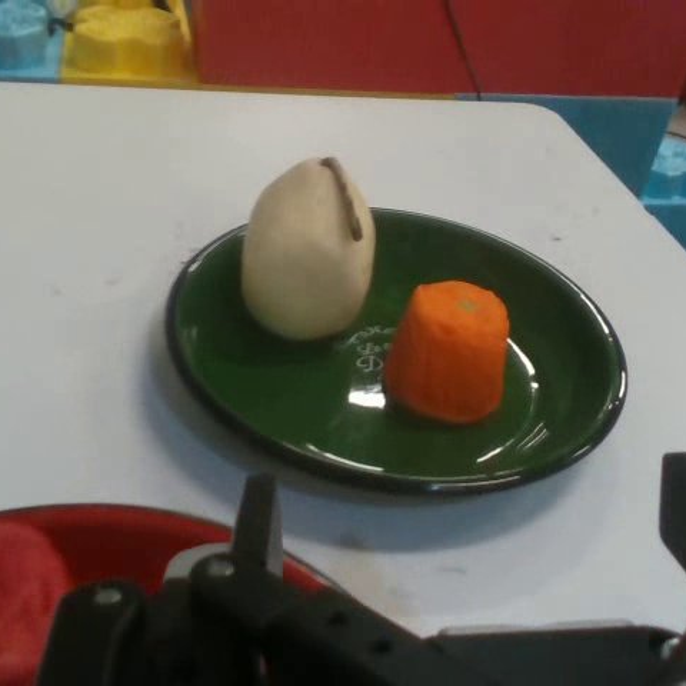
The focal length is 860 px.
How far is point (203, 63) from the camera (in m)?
0.94
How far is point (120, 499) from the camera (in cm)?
35.7
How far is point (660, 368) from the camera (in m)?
0.47
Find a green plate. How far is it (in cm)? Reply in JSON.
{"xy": [562, 359], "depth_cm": 44.5}
